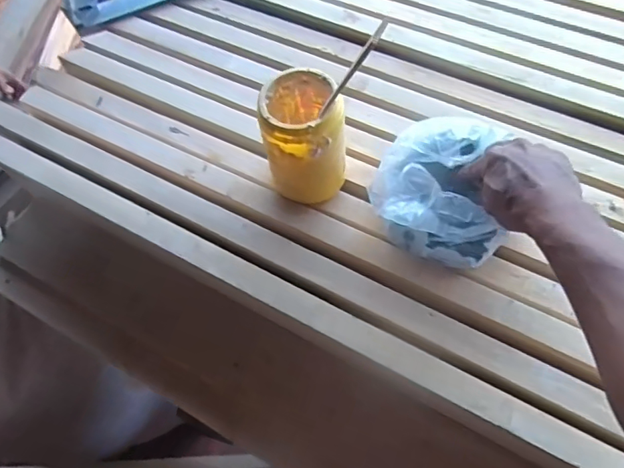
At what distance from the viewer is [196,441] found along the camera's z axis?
1268mm

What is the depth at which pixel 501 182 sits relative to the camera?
1.596ft

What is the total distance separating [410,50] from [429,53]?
0.028 metres

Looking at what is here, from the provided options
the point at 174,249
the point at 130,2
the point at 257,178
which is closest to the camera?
the point at 174,249

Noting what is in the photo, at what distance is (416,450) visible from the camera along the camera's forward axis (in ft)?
1.936

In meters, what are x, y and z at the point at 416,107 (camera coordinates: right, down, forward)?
(0.145, -0.176, 0.697)

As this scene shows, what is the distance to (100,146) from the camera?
26.43 inches

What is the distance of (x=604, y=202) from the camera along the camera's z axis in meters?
0.602

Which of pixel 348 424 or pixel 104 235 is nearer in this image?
pixel 348 424

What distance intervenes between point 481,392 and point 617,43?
54.0 cm

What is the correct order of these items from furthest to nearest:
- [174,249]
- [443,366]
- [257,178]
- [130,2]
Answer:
[130,2] > [257,178] > [174,249] > [443,366]

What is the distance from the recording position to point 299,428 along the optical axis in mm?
630

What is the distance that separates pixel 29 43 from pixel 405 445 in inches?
74.35

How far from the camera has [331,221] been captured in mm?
614

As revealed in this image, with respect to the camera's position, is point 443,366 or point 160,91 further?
point 160,91

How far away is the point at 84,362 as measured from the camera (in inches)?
35.28

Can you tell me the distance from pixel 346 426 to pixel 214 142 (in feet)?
1.368

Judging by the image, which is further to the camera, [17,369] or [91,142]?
[17,369]

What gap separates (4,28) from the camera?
174.5cm

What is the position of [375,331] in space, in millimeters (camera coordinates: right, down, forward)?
(69, 107, 545)

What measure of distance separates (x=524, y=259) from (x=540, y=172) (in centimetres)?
13.3

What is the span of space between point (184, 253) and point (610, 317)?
44.4cm

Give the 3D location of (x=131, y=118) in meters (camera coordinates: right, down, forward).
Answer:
(-0.256, -0.165, 0.708)
